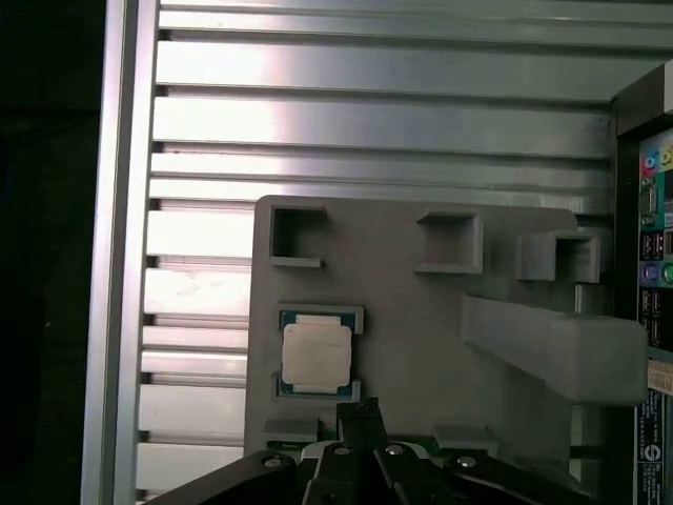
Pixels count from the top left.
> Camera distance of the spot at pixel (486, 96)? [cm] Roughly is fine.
~29 centimeters
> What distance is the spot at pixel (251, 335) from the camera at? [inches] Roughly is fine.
~11 inches
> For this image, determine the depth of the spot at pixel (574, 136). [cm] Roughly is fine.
~29 centimeters
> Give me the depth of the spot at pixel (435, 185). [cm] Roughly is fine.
~29 centimeters
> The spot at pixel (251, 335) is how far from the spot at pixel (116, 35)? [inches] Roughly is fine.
~9 inches
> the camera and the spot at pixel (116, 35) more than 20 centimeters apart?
yes
